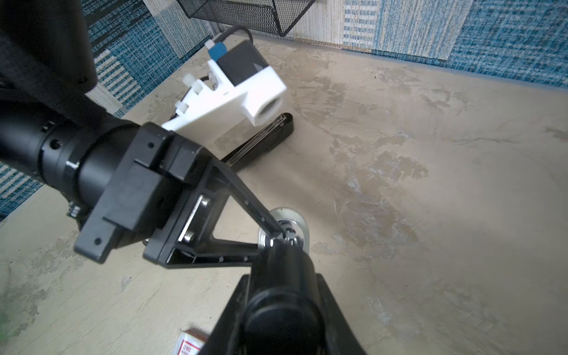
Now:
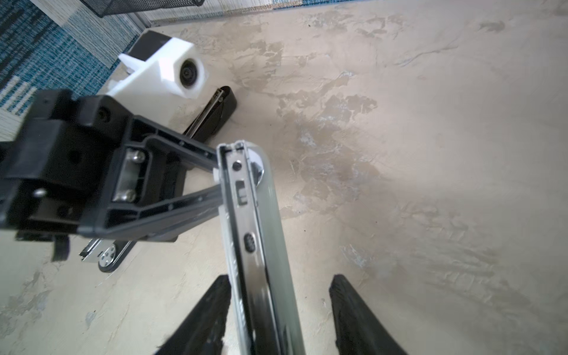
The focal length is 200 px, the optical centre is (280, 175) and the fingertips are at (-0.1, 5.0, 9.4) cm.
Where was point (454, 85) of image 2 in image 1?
[509, 179]
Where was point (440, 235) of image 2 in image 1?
[467, 319]
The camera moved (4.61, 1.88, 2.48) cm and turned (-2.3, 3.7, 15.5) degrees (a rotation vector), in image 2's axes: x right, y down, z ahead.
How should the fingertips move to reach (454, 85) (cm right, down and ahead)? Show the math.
Same point in image 1: (509, 179)
Lens distortion: small, but non-square pixels can throw off triangulation
Estimated depth ≈ 21.4 cm
Right of the camera ≈ 18.7 cm
Down from the camera ≈ -9.0 cm
From the fingertips = (right, down, depth) - fingertips = (18.7, -9.0, 21.4) - (-0.1, 5.0, 9.4) = (18.8, -14.0, 12.0) cm
Would the fingertips close on that exact spot? no
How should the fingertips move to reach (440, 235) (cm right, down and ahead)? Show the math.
Same point in image 1: (467, 319)
Lens distortion: small
Corrected for the turn = (467, 319) rotated by (2.3, -3.7, -15.5) degrees = (468, 251)
Disparity in x = 468 - 440 = 28 px
Pixels from centre = 468 - 280 = 188 px
Depth = (focal length * move right - pixels from centre * move ahead) / disparity = (200 * 4.61 - 188 * 2.48) / 28 = (922 - 466.24) / 28 = 455.76 / 28 = 16.3 cm
Right of the camera ≈ 13.0 cm
Down from the camera ≈ 4.6 cm
From the fingertips = (right, down, depth) - fingertips = (13.0, 4.6, 16.3) - (-0.1, 5.0, 9.4) = (13.1, -0.4, 6.9) cm
Would the fingertips close on that exact spot? no
